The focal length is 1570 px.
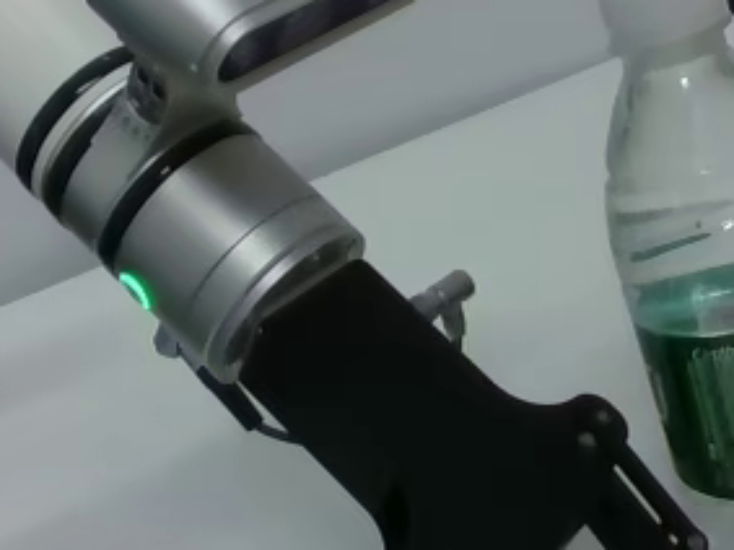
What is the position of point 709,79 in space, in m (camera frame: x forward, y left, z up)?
(0.409, -0.090, 0.051)

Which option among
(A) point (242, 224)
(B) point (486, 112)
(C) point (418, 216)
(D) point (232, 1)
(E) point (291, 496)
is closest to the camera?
(D) point (232, 1)

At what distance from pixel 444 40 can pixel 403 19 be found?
0.029 m

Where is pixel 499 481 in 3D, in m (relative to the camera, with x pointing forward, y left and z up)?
(0.382, -0.032, -0.050)

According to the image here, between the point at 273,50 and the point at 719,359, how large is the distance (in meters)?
0.153

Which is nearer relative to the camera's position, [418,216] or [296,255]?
[296,255]

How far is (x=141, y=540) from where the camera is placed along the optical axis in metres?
0.592

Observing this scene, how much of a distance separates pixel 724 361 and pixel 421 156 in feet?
1.593

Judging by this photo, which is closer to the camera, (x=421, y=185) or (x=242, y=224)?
(x=242, y=224)

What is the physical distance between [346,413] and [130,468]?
28.0 centimetres

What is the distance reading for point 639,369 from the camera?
59.3 cm

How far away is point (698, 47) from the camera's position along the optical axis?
40.6cm

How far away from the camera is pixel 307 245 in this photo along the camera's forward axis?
1.300ft

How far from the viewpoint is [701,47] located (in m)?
0.406

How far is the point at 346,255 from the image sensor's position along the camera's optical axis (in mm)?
406

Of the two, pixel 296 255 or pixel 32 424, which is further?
pixel 32 424

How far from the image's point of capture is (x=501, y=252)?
73.5 cm

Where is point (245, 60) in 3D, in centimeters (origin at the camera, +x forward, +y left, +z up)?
(35.7, 2.8, 4.9)

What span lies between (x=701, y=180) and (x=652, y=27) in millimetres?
43

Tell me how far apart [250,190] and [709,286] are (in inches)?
4.93

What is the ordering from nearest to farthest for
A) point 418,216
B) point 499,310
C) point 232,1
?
point 232,1
point 499,310
point 418,216

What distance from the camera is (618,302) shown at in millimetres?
648

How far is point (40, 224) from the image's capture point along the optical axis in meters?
0.896
